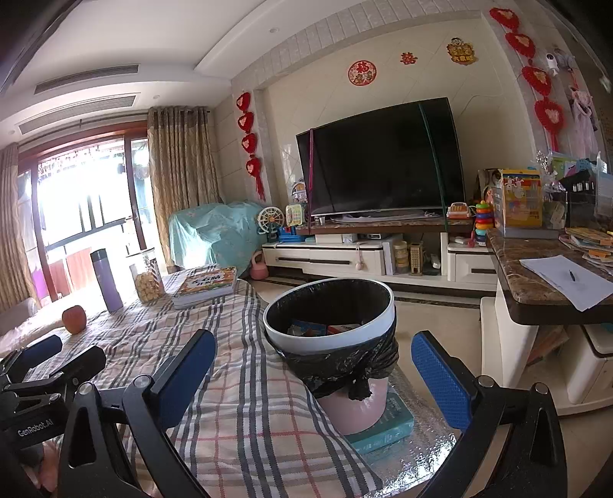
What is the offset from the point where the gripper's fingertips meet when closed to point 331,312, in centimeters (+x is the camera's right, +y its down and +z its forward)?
(3.7, 5.7, 31.3)

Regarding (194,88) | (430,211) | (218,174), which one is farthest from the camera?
(218,174)

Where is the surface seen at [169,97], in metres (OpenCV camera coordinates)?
(-1.616, -1.891, 1.814)

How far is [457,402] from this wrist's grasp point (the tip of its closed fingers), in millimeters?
86

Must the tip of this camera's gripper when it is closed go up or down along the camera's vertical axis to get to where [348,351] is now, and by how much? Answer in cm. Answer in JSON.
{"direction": "down", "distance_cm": 6.2}

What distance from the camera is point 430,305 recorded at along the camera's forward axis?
1.18 metres

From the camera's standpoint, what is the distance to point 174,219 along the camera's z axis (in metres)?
2.19

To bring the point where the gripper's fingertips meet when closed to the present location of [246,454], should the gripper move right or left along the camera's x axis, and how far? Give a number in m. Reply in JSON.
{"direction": "left", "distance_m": 0.056}

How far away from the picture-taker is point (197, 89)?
1.92 metres

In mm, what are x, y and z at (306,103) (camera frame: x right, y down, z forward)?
(-48, -1432, 1763)

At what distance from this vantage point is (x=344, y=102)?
1.56 m

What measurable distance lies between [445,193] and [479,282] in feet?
1.79

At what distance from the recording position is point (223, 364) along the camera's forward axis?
275 mm

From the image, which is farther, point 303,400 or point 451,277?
point 451,277

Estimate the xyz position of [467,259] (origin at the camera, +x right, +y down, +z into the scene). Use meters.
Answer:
(0.832, -0.023, 1.064)

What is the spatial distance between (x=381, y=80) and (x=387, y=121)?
48.3 centimetres

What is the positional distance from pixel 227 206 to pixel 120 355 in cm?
221.8

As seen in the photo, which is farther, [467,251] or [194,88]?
[194,88]

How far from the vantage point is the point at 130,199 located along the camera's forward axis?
2023mm

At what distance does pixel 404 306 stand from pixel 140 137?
125.45 inches

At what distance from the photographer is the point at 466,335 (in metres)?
0.86

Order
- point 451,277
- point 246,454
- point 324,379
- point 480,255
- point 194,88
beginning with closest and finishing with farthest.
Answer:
point 246,454 → point 324,379 → point 480,255 → point 451,277 → point 194,88

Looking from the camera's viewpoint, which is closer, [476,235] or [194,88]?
[476,235]

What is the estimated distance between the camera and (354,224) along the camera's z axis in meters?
1.53

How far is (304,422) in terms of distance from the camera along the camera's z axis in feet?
0.60

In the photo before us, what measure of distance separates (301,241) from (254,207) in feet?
2.29

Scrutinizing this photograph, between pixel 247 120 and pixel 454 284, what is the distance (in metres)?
2.32
